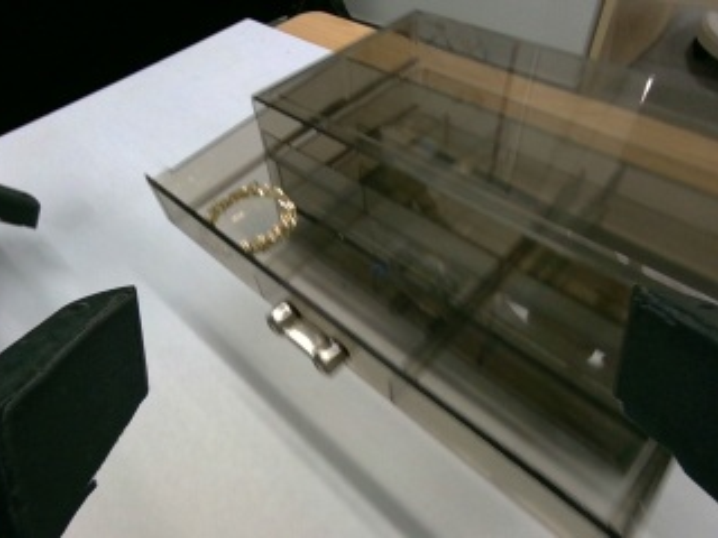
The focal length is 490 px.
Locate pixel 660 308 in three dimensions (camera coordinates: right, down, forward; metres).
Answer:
(0.049, 0.006, 0.081)

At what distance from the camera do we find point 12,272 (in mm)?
319

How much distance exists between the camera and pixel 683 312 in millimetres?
79

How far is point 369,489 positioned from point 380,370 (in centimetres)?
9.1

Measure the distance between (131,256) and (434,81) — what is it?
23.5 cm

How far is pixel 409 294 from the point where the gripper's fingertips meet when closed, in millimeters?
147

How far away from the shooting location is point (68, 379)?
0.066 m

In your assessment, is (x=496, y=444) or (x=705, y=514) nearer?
(x=496, y=444)

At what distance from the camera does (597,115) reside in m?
0.271

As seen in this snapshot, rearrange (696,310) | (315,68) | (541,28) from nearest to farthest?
1. (696,310)
2. (315,68)
3. (541,28)

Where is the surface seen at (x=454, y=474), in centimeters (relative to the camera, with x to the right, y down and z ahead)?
(4.3, 9.4, 22.4)

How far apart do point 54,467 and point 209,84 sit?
0.468m

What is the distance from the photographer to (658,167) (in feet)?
0.847

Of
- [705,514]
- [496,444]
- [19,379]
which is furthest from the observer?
[705,514]

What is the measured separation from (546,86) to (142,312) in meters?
0.274

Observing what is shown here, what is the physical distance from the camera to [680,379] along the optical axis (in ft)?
0.260

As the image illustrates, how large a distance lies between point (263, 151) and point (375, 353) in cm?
15.0

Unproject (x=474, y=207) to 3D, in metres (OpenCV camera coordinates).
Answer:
(0.045, -0.024, 0.194)

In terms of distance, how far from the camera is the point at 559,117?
285 millimetres

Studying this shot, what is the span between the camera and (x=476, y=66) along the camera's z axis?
0.303 metres

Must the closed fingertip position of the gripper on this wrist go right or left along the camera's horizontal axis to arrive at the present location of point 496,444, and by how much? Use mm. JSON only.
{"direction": "right", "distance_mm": 35}

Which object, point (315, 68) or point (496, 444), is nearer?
point (496, 444)

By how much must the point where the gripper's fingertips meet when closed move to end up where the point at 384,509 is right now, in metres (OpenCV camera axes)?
(0.008, 0.098, 0.102)

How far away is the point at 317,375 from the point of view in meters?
0.259

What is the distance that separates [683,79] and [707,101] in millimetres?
1651

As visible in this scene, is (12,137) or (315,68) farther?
(12,137)

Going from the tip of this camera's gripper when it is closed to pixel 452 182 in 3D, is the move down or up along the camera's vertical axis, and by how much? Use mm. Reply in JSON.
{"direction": "up", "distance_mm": 43}
